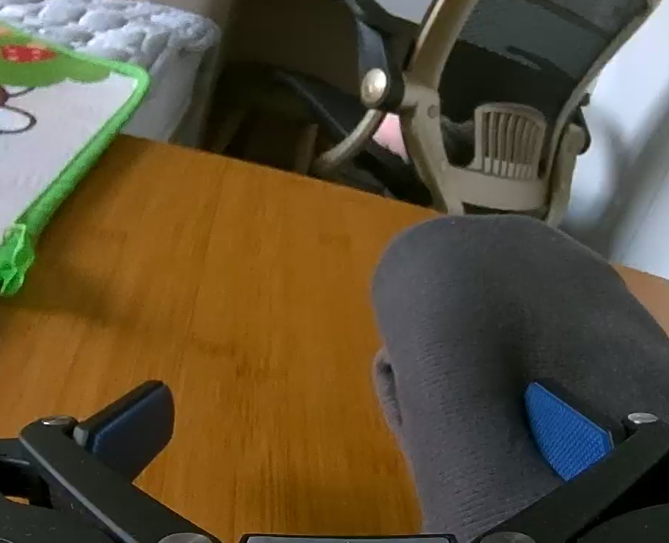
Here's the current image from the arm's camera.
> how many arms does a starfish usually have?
most starfish have five arms, though some species have more.
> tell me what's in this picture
a gripper with black jaws reaches over a wooden table with a folded grey cloth on it, a green-edged item at the left, and a chair behind.
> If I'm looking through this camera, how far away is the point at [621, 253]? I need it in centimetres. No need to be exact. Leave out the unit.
109
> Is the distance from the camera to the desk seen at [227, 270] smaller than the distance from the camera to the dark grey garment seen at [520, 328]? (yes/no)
No.
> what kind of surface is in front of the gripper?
it's a smooth, orange-brown wooden tabletop.
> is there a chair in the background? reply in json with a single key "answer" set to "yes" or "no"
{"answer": "yes"}
